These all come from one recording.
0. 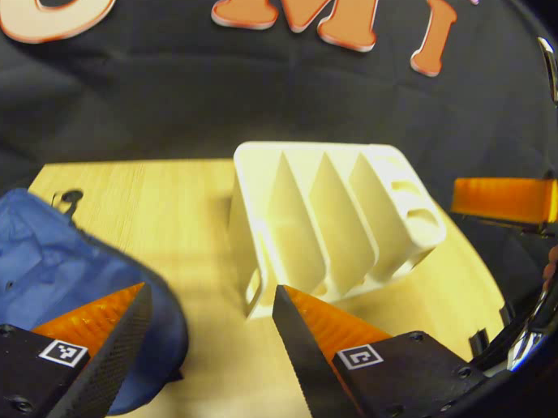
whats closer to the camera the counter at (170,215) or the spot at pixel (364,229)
The spot at pixel (364,229) sits closer.
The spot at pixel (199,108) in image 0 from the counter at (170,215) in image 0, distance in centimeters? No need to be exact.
That's roughly 27 cm.
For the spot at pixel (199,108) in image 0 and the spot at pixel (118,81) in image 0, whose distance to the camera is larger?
The farther one is the spot at pixel (199,108) in image 0.
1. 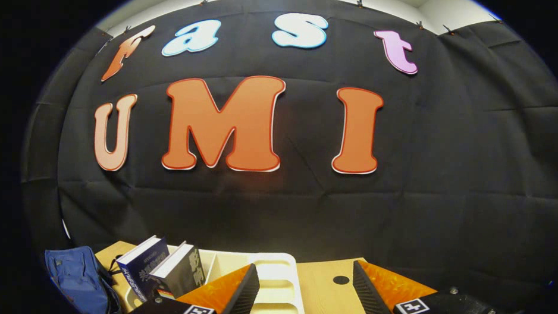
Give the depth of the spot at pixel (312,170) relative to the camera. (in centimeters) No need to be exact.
52 cm or so.
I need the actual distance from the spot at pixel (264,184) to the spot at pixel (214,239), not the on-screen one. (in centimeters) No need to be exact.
They're about 28 cm apart.
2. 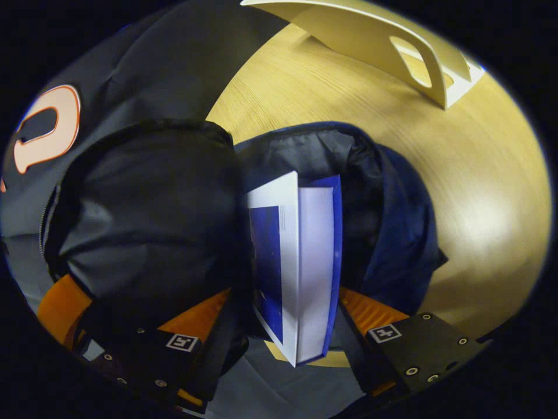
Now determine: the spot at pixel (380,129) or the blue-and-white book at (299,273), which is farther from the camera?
The farther one is the spot at pixel (380,129).
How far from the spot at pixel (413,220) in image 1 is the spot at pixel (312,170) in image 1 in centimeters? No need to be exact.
Best guess: 45 cm.
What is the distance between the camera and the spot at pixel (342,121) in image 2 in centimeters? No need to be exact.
About 21 cm from the camera.
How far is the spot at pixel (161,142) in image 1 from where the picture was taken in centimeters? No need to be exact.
It's roughly 50 cm from the lens.
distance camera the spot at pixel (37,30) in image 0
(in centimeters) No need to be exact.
Estimated at 20 cm.
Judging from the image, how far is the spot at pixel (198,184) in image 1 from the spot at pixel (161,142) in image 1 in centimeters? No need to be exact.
~19 cm
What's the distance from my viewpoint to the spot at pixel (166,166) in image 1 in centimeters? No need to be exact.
Approximately 50 cm.
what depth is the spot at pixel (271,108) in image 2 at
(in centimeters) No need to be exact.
It's 30 cm away.
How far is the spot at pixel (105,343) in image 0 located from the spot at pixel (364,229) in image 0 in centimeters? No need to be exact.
My estimate is 35 cm.
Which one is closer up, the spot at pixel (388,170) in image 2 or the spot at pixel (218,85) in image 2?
Closer: the spot at pixel (388,170) in image 2
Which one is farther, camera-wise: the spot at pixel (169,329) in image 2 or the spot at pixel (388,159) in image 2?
The spot at pixel (388,159) in image 2, I'd say.
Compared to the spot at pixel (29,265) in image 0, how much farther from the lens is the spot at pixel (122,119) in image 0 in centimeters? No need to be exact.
Roughly 25 cm.
